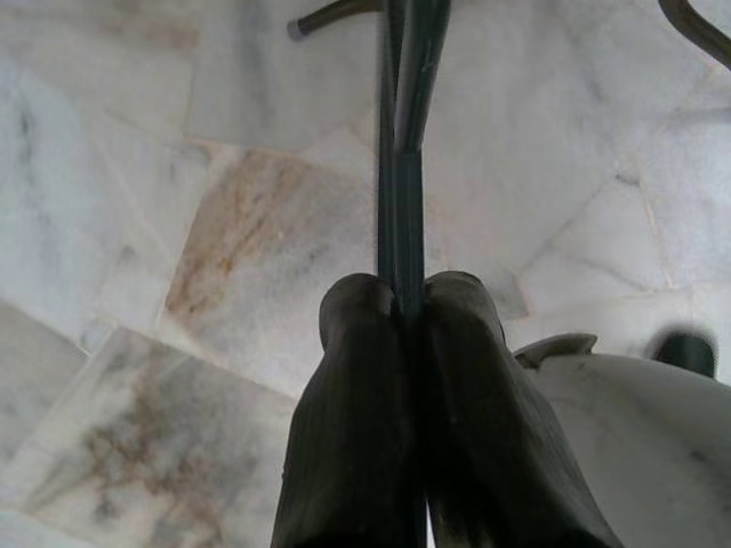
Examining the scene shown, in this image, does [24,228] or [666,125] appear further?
[24,228]

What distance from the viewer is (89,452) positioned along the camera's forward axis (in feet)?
2.209

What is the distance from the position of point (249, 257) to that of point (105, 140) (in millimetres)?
285

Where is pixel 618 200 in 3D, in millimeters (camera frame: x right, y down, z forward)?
(337, -106, 611)

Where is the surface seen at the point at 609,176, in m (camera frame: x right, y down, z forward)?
(0.325, -0.138, 0.611)

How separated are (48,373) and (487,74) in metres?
0.775

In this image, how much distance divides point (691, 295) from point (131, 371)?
0.795 m

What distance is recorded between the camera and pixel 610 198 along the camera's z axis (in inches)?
24.08

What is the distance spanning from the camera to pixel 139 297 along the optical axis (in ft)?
2.202

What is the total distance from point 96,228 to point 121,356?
0.195 metres

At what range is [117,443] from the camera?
671mm

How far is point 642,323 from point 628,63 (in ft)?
1.154

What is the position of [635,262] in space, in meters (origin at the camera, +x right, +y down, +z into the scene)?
(0.360, -0.023, 0.611)

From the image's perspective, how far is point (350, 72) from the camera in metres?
0.638

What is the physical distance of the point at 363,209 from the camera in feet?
2.096

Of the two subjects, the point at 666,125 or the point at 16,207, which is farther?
the point at 16,207

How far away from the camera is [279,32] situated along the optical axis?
647 millimetres

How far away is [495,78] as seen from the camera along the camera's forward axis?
621 millimetres

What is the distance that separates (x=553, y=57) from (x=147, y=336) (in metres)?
0.698

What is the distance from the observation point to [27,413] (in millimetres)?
681
